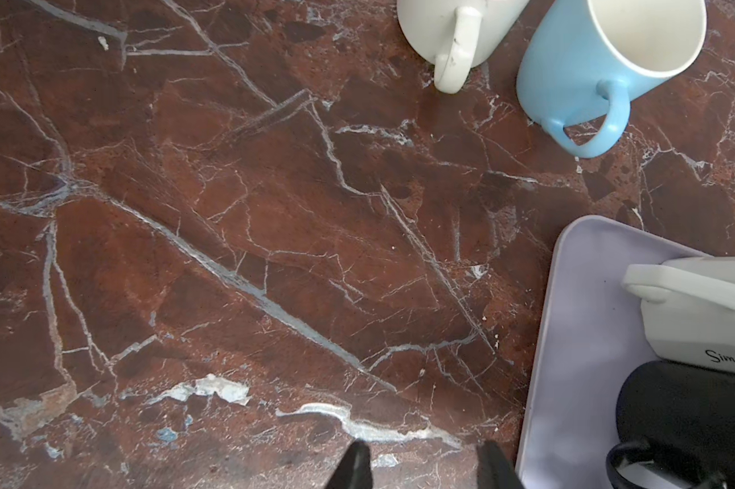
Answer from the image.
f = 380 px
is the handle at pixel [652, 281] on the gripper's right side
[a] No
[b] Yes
[b]
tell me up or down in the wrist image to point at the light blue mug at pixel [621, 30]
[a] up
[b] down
[a]
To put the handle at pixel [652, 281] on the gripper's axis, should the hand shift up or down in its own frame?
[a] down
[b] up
[a]
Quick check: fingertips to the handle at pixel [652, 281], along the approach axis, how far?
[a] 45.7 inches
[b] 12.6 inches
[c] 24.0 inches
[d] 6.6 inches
[d]
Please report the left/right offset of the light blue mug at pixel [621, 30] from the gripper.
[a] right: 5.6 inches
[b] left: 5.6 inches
[a]
